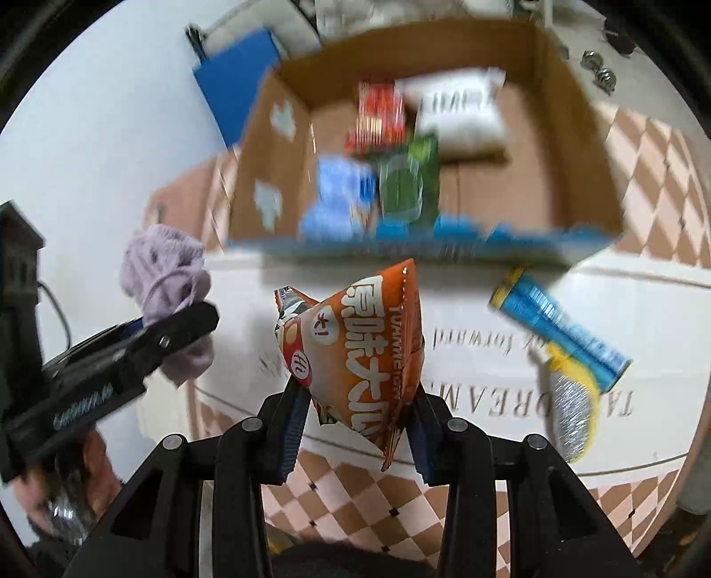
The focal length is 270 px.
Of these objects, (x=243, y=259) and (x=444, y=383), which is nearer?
(x=444, y=383)

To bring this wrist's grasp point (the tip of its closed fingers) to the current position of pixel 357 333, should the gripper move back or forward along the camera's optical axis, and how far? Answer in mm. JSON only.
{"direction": "back", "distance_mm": 50}

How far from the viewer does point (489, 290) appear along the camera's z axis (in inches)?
9.69

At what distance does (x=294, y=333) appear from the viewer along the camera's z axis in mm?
95

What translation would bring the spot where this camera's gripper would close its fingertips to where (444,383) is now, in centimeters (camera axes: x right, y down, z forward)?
(9.1, 4.6, 13.2)

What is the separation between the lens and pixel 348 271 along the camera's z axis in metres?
0.310

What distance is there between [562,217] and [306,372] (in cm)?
25.8

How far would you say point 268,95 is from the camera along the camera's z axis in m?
0.267

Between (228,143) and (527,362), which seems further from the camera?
(228,143)

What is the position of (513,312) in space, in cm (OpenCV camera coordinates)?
(15.5, 1.0, 23.3)

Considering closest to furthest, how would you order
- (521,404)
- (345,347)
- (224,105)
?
(345,347) < (521,404) < (224,105)

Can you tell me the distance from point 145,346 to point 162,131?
824mm

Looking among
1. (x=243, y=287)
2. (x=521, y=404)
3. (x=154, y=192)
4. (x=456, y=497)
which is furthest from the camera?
(x=154, y=192)

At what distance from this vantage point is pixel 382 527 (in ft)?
0.921

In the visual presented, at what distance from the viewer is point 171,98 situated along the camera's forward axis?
1.743ft

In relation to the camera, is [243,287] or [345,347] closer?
[345,347]

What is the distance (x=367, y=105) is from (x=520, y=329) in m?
0.297

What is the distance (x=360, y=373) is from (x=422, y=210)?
0.193 meters

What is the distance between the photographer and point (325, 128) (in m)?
0.327

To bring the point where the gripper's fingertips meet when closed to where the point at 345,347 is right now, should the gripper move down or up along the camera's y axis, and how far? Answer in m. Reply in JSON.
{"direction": "up", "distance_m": 0.023}

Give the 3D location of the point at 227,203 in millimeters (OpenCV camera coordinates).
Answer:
(-216, -169, 415)

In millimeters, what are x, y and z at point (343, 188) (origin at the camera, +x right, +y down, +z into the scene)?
(-11, -121, 276)

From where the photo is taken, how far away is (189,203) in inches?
18.68

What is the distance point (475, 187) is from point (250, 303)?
1.070 ft

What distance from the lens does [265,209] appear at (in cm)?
29.8

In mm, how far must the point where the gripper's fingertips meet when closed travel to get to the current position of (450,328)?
163

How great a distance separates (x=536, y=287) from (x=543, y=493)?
0.231 m
